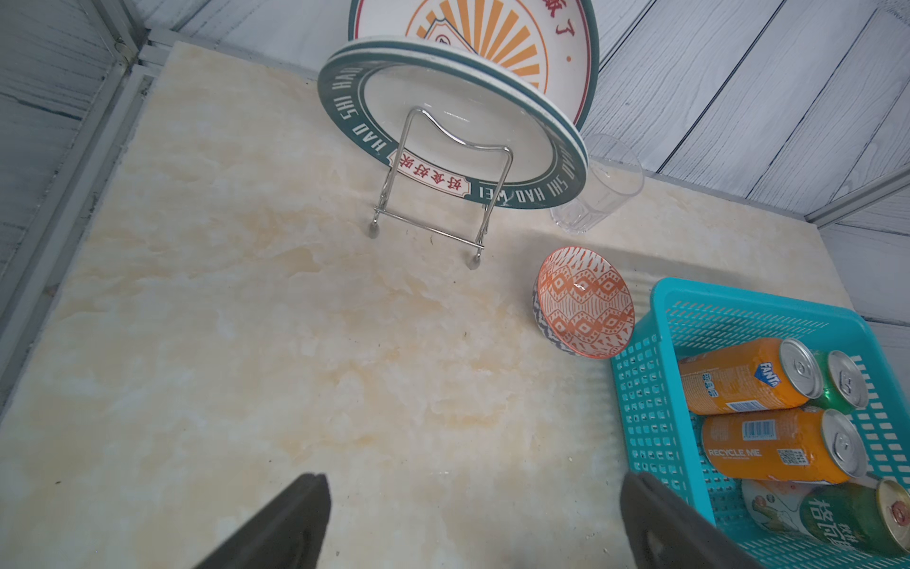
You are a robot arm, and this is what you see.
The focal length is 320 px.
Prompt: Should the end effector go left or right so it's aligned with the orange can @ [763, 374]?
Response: Right

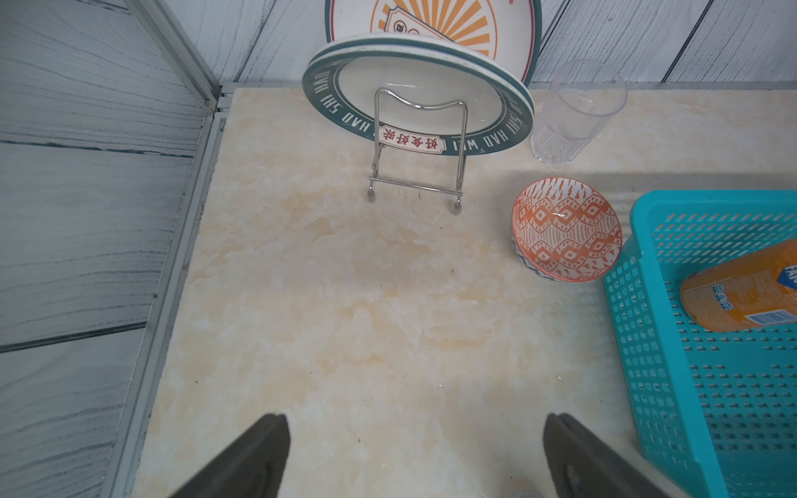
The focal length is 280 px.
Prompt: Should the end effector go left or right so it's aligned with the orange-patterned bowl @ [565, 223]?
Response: Right

